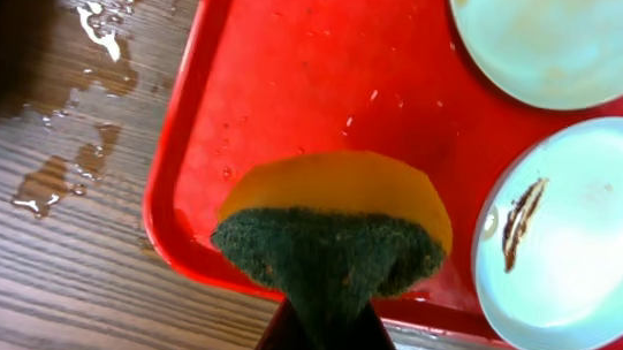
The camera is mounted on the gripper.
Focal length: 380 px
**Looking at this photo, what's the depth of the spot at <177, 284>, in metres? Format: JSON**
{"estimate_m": 0.243}

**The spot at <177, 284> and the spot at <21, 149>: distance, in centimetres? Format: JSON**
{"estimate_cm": 11.7}

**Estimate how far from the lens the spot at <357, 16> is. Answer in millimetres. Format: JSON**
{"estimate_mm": 218}

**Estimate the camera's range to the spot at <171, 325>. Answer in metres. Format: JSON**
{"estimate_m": 0.248}

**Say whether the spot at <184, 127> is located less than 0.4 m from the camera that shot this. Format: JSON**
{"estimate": true}

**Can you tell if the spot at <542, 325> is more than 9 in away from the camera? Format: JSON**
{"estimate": true}

